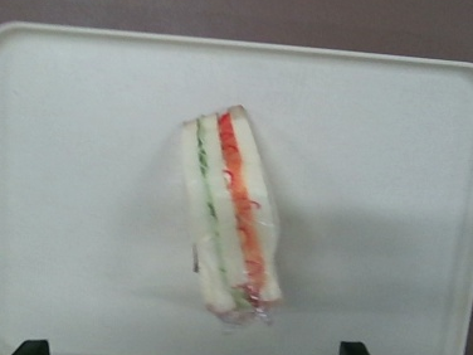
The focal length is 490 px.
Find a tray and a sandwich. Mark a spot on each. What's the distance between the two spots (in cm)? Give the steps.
Tray: pixel (55, 136), depth ≈ 35.7 cm
Sandwich: pixel (233, 218), depth ≈ 30.2 cm
Gap in the image plane ≈ 14.2 cm
Depth gap = 35.7 - 30.2 = 5.5 cm
Straight-line distance = √(gap in the image plane² + depth gap²) = √(14.2² + 5.5²) = 15.2 cm
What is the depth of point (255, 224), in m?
0.301
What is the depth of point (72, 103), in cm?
35.3
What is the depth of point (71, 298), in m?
0.377
